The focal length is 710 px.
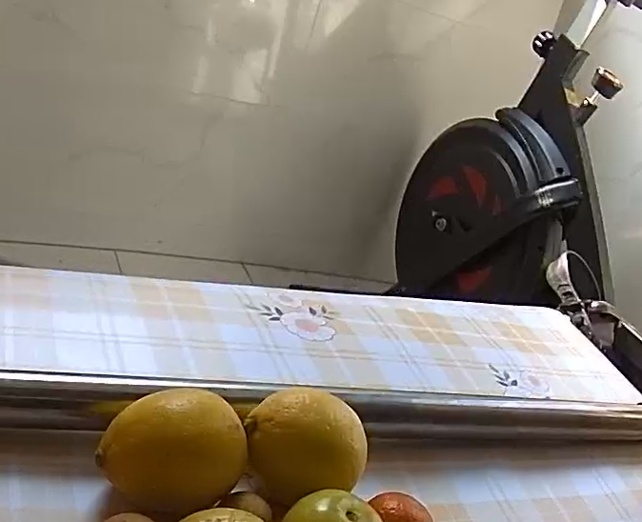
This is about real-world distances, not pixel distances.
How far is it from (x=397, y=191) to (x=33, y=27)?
35.75 inches

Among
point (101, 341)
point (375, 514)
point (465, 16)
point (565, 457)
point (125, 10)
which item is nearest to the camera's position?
point (375, 514)

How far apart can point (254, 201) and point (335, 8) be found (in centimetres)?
46.7

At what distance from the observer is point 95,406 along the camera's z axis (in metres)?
0.32

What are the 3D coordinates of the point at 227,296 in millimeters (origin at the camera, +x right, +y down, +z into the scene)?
(-66, 25, 500)

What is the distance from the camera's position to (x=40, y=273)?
1.484 feet

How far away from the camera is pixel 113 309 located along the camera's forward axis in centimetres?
43.5

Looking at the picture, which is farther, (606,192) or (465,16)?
(465,16)

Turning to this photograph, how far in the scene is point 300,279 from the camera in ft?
5.51

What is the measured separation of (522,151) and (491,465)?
3.168 feet

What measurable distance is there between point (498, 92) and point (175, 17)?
79.9 cm

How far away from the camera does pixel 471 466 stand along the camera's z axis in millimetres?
412

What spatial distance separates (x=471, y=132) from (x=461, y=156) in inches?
2.19

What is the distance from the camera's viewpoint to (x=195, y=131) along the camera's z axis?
1.45 meters

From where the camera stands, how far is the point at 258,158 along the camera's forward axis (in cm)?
153.8

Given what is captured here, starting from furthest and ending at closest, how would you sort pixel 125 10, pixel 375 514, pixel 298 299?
pixel 125 10, pixel 298 299, pixel 375 514

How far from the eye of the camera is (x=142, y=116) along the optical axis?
54.37 inches

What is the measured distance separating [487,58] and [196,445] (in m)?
1.54

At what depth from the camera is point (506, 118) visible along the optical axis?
4.382 ft

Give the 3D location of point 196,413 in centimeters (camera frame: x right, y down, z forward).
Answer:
(-5.1, 6.4, 28.9)

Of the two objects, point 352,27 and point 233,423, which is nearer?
point 233,423

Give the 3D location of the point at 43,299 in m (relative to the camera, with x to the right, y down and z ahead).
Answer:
(-0.171, 0.021, 0.418)

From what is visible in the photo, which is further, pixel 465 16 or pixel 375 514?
pixel 465 16
